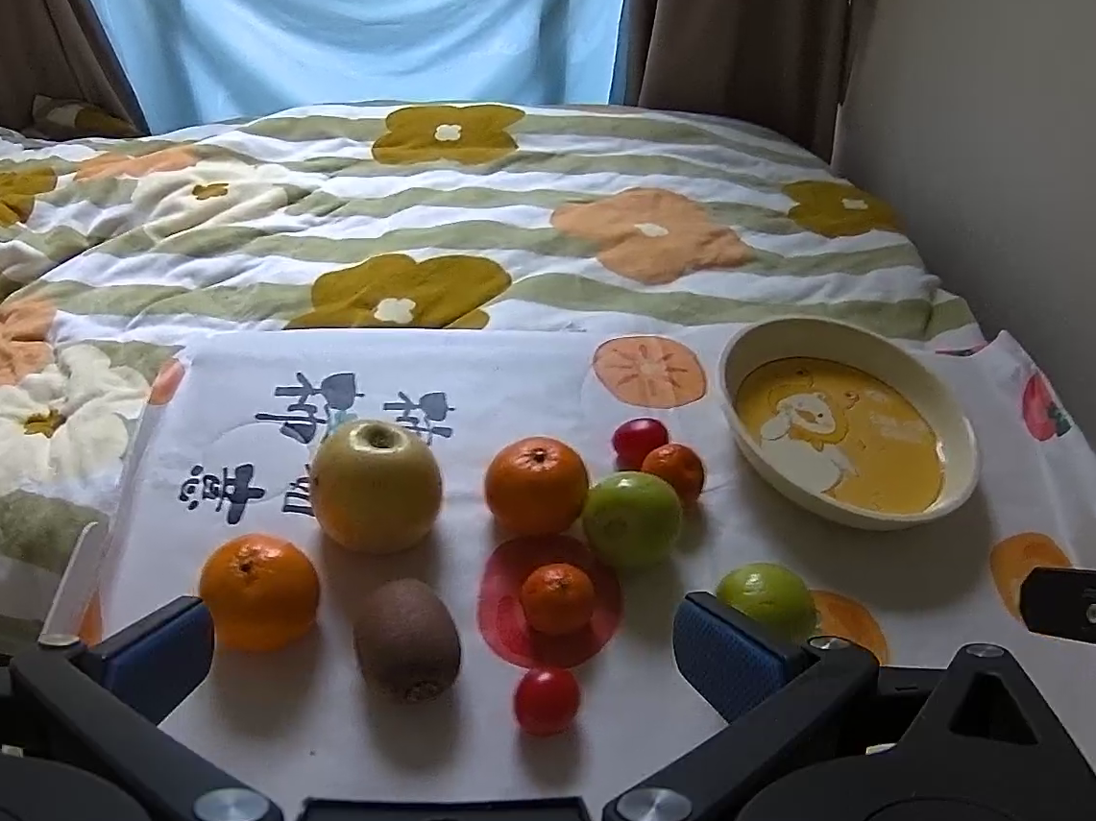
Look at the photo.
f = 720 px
Query: How much is the width of the kiwi, in mm?
Result: The physical width of the kiwi comes out to 48 mm.
Query: The kiwi at <404, 629> from the flowered quilt at <4, 277>, distance, in mm?
Result: A straight line from the kiwi at <404, 629> to the flowered quilt at <4, 277> would be 1007 mm long.
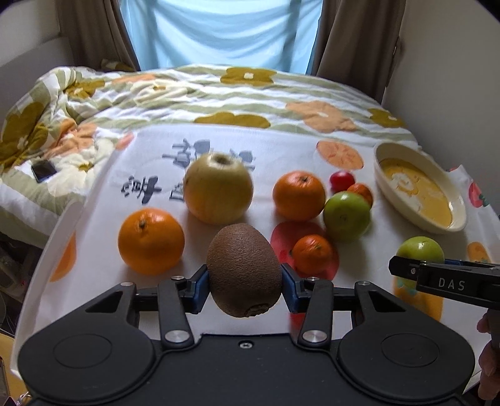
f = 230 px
Query: How much is the width of the yellow apple at <217, 182>, in mm?
Result: The physical width of the yellow apple at <217, 182> comes out to 69 mm.
Query: The kiwi at <242, 261> from the yellow apple at <217, 182>, distance, in mm?
Result: A straight line from the kiwi at <242, 261> to the yellow apple at <217, 182> would be 108 mm long.
